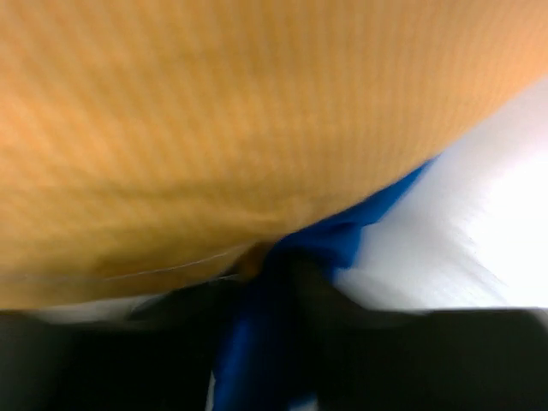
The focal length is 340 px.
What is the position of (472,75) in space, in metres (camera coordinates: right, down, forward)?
(0.052, -0.035, 0.088)

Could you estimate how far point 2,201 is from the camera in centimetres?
7.0

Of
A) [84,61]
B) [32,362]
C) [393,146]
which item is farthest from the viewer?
[393,146]

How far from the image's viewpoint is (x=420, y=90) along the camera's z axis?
0.277 feet

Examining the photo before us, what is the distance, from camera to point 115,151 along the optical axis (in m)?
0.070

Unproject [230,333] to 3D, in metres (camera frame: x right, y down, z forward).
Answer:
(-0.014, 0.039, 0.107)

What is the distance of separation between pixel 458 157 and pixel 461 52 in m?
0.046

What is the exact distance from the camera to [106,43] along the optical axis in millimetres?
61

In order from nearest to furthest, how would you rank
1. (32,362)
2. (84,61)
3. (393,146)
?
(32,362), (84,61), (393,146)

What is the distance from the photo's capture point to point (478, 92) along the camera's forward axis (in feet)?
0.306

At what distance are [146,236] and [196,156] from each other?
2.5 centimetres

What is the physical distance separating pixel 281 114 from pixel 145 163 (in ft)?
0.104

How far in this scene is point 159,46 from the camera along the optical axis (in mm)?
63

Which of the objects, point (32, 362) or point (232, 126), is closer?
point (32, 362)

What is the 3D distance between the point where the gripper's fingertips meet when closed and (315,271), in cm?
4.5

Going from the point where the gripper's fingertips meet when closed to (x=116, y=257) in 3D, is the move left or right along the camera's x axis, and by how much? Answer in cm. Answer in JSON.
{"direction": "left", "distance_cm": 3.6}

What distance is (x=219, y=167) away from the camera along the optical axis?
0.258ft

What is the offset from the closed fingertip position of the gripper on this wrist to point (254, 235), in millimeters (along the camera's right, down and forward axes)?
(-1, -12, -53)

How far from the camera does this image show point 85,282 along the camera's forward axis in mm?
91

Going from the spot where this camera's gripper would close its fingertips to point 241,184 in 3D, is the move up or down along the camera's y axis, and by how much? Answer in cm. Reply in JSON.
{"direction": "up", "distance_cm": 2.5}

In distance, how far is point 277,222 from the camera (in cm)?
9.5

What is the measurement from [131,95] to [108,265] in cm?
4.5

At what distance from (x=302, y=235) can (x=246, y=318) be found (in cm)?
3.2

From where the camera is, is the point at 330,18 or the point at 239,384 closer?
the point at 330,18

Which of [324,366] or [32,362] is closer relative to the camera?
[32,362]

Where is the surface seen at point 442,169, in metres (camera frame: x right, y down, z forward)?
(0.059, -0.014, 0.120)
